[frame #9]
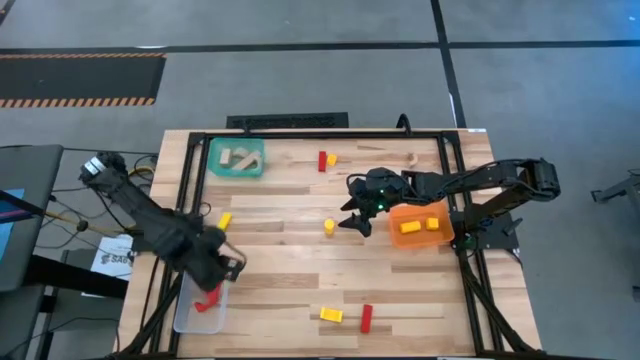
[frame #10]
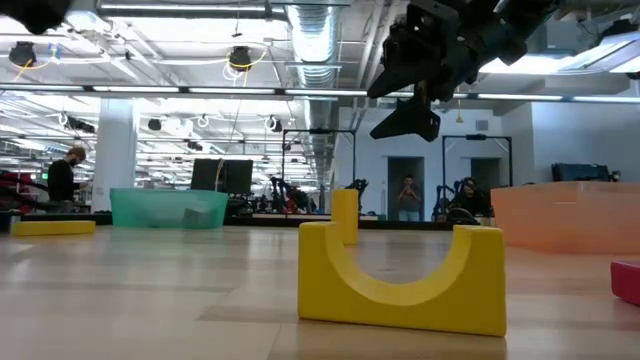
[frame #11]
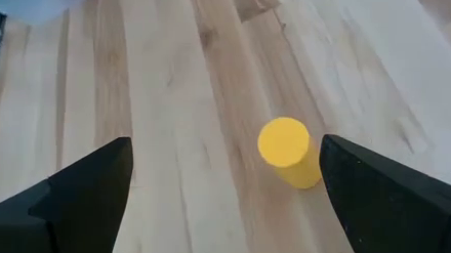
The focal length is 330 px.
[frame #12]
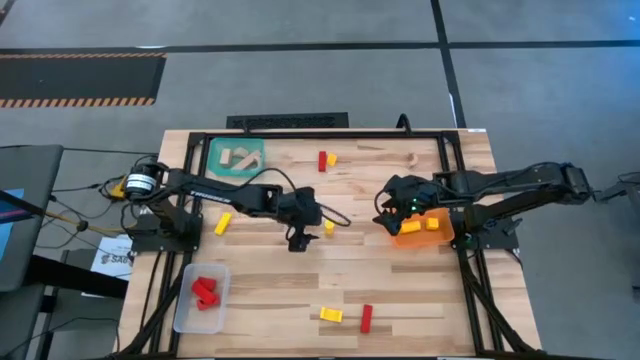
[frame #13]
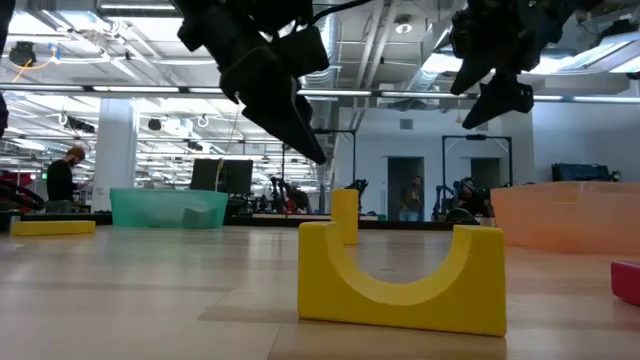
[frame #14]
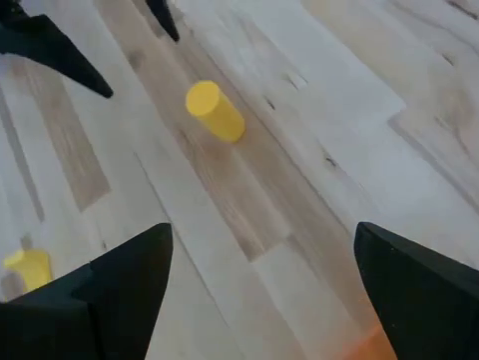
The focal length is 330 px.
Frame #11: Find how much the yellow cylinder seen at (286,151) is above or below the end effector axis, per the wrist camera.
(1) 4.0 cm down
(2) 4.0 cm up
1
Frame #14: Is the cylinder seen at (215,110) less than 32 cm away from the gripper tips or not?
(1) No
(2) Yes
2
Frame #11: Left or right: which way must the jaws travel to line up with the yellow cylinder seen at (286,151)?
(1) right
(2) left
1
